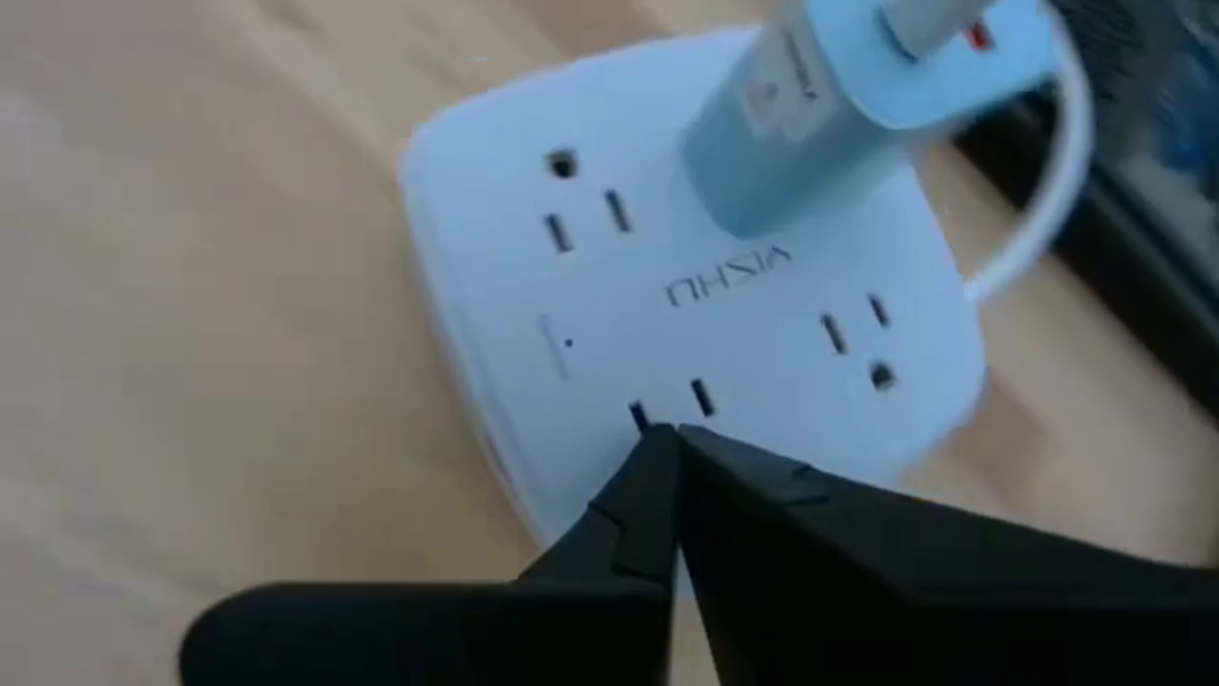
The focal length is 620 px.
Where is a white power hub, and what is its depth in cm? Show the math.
Pixel: (789, 340)
Edge pixels: (453, 365), (930, 210)
Size in the image = √((930 - 453)² + (365 - 210)²) = 502 px
Physical size ≈ 10.2 cm
Distance = focal length · physical size / size in the image = 620 · 10.2 / 502 = 12.6 cm
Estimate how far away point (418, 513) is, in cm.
11.8
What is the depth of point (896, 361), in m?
0.124
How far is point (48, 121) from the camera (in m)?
0.112
